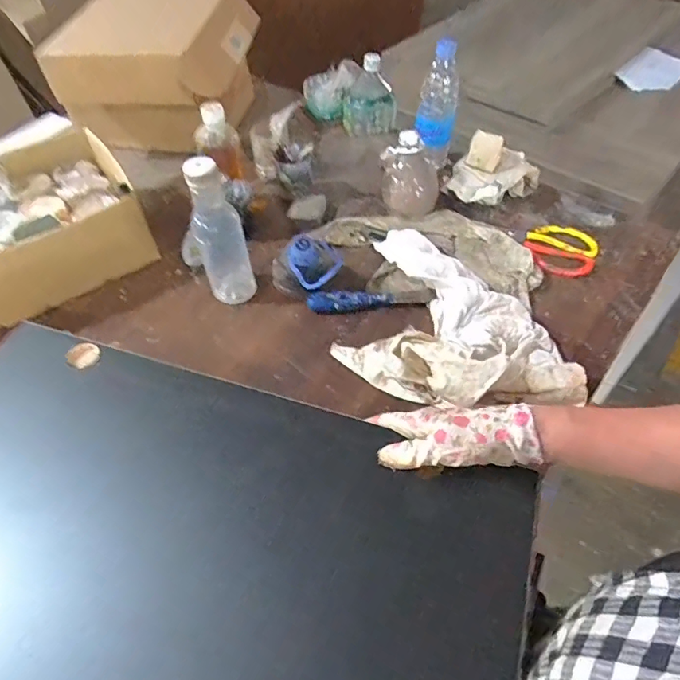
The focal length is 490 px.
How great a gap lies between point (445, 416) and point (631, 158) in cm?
73.4

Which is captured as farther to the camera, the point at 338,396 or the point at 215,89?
the point at 215,89

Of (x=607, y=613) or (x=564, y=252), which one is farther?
(x=564, y=252)

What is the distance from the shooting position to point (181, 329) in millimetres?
687

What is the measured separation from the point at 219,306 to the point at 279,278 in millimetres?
98

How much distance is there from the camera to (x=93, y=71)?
80.7 centimetres

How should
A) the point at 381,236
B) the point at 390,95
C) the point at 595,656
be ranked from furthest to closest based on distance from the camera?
the point at 390,95 > the point at 381,236 > the point at 595,656

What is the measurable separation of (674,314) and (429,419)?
1.315 m

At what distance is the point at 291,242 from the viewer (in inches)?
26.04

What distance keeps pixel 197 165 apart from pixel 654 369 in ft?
4.718

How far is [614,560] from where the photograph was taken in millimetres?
464

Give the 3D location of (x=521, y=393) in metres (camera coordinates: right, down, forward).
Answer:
(0.210, 0.062, 0.566)

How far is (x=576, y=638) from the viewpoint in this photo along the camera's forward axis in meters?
0.262

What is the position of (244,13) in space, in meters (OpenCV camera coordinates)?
(-0.180, -0.612, 0.915)

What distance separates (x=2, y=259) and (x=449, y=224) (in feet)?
2.090

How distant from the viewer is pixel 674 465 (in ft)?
1.218

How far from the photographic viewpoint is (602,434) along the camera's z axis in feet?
1.278

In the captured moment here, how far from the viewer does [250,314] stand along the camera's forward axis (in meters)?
0.707

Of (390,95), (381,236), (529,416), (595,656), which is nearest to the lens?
(595,656)

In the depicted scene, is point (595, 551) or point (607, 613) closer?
point (607, 613)

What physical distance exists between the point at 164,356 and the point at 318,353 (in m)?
0.205

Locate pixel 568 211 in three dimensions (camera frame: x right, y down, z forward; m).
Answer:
(0.371, -0.209, 0.795)

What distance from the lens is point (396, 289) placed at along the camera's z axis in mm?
722
